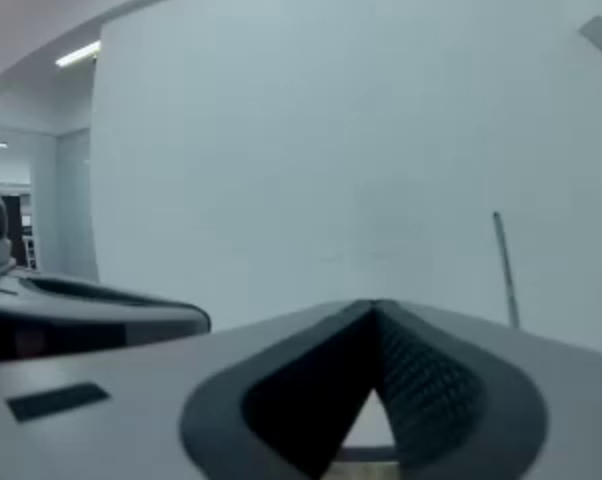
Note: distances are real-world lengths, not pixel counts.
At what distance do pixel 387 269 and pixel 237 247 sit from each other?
55.0 centimetres

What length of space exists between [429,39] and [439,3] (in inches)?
6.22

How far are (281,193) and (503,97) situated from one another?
2.769 feet

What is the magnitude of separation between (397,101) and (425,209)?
377 mm

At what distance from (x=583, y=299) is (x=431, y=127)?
0.822 m

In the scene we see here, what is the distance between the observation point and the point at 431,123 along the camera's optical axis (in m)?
0.861

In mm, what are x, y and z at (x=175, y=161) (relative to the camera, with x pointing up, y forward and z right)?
(296, 1212, -523)

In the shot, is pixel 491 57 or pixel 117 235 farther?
pixel 117 235

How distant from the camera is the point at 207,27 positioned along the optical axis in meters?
1.071

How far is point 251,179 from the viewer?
1109mm

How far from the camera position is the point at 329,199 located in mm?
1024

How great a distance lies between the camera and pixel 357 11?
2.827ft

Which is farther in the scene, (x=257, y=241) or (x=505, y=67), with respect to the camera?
(x=257, y=241)

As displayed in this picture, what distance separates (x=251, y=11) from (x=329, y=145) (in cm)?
65.9

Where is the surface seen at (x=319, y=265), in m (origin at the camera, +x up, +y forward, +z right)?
(-0.087, 1.078, 0.061)

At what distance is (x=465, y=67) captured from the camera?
78.1 cm

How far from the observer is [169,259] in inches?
51.01

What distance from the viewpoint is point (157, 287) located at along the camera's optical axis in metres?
1.344

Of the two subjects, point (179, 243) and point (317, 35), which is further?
point (179, 243)

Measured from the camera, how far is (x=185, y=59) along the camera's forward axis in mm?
1130

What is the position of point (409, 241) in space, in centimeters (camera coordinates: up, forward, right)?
(-1.4, 96.0, 34.7)
